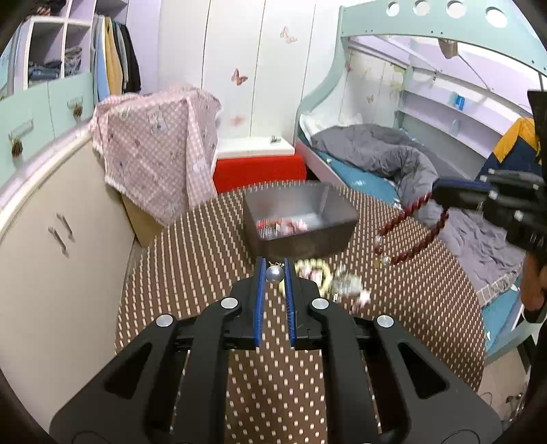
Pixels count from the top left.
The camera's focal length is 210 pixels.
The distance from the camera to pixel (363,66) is 1.414 m.
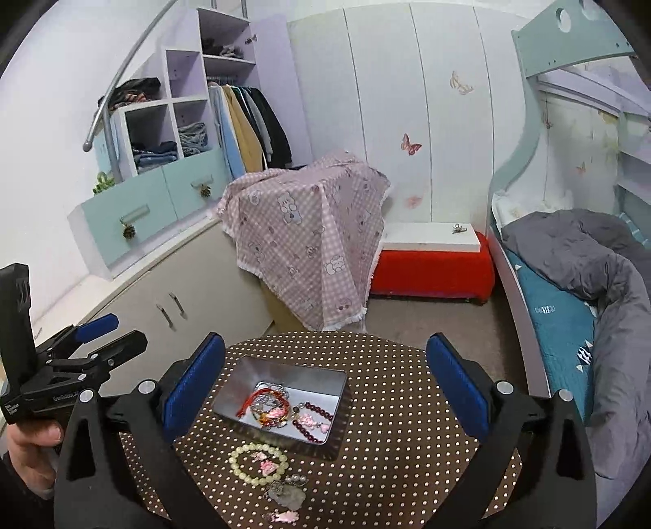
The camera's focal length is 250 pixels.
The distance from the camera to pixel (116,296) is 0.573 m.
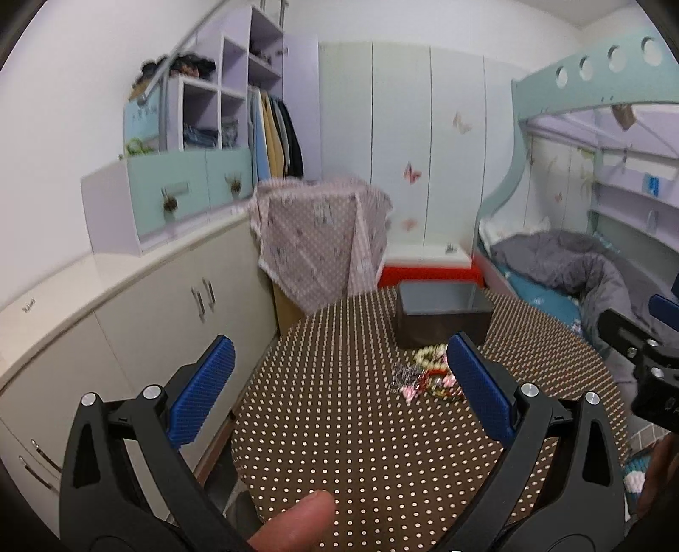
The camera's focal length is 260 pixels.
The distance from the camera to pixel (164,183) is 0.659 m.
